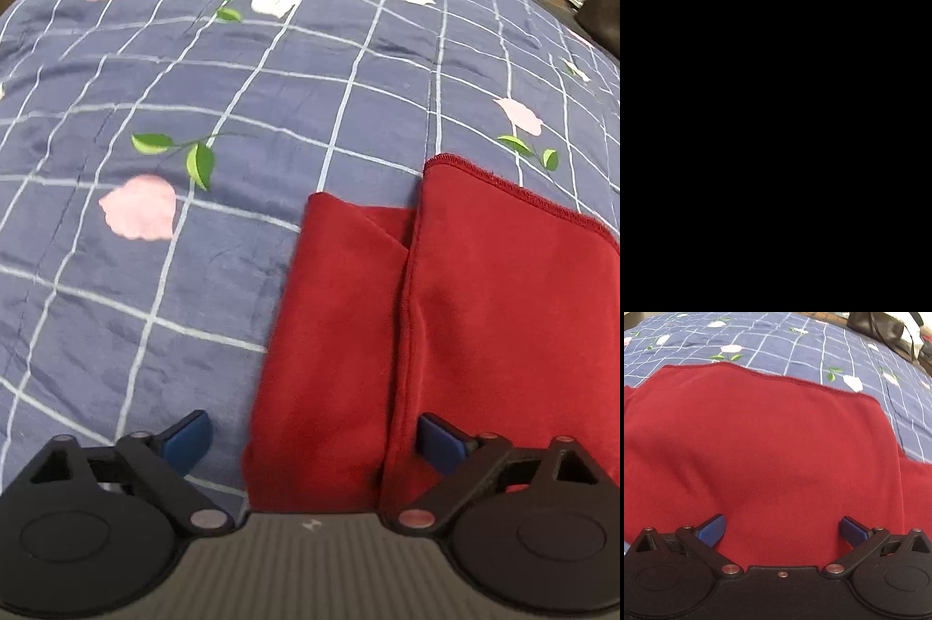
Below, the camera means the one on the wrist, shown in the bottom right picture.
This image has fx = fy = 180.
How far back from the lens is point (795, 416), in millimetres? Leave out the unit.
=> 201
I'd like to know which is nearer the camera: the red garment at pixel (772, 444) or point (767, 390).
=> red garment at pixel (772, 444)
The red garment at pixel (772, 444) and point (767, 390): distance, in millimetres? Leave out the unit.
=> 91
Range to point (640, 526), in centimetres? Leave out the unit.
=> 12.4
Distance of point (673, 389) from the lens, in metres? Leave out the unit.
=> 0.202
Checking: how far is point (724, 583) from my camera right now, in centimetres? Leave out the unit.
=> 4.6
